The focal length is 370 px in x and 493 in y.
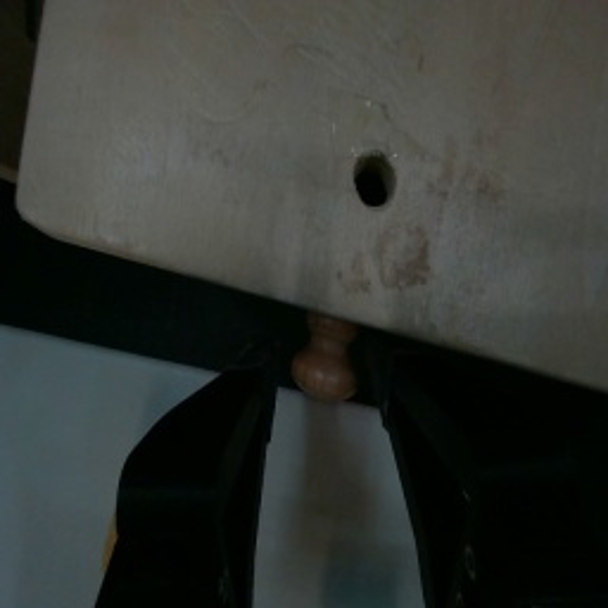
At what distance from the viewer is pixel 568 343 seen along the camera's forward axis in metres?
0.09

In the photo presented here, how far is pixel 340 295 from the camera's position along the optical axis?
91 mm

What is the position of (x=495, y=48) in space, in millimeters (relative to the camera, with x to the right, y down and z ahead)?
(47, -48, 91)

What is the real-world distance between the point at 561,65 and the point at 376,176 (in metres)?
0.05

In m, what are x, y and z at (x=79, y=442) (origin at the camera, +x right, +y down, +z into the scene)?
(-0.115, 0.053, 0.189)

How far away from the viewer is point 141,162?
9.2cm

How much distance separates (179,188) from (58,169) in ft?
0.10

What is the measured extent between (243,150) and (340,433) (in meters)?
0.14

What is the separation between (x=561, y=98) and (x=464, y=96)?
0.02 m

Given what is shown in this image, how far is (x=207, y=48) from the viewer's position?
93 mm

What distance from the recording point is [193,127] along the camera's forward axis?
3.65 inches

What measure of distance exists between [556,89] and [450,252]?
4.0cm

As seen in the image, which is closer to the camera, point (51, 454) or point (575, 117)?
point (575, 117)

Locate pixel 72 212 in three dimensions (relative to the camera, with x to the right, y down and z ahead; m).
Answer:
(-0.057, -0.017, 0.092)

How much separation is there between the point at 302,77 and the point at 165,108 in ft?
0.12

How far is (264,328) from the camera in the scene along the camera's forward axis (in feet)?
0.64

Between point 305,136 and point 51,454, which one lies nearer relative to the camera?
point 305,136

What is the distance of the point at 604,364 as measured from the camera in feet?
0.29

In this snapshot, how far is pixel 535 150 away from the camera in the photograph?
0.09 meters

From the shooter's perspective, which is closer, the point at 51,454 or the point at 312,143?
the point at 312,143

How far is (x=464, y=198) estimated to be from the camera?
0.298 feet
